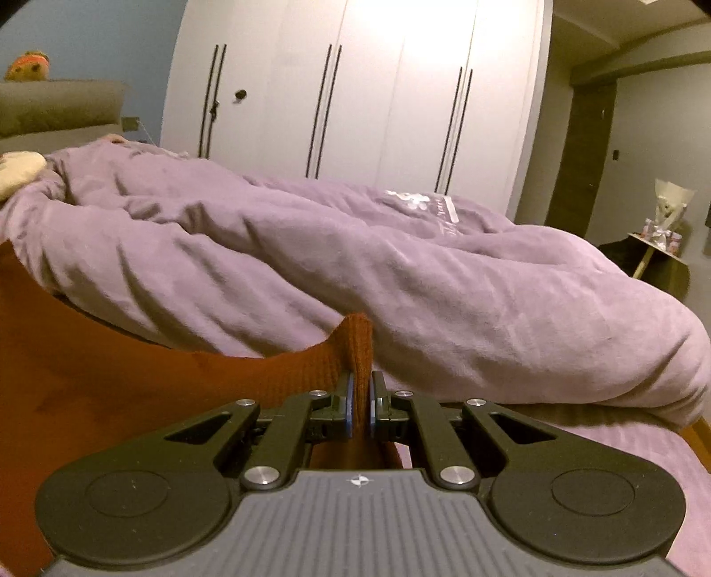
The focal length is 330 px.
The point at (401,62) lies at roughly one thousand five hundred ninety-two millimetres from the camera.
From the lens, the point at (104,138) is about seven hundred thirty-seven millimetres away.
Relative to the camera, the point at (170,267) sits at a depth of three hundred thirty-eight millimetres.
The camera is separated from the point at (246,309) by three hundred eighteen millimetres.
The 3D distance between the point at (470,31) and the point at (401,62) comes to five hundred three millimetres.
